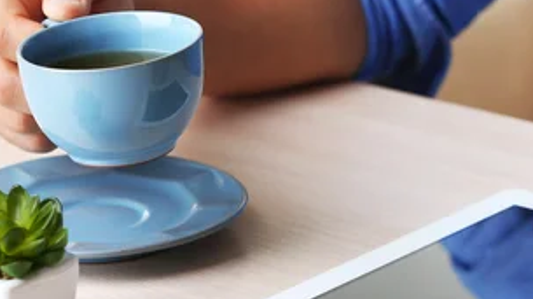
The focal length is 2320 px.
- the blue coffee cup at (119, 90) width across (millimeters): 89
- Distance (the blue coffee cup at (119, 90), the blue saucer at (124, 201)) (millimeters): 100
